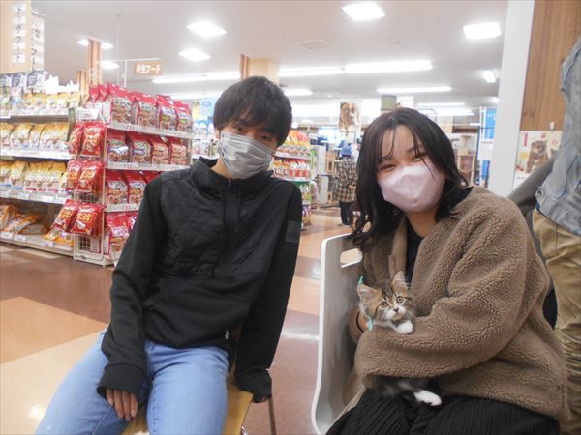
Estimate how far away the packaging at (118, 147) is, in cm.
413.0
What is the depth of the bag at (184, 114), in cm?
504.7
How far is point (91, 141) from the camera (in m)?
4.19
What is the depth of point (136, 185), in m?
4.50
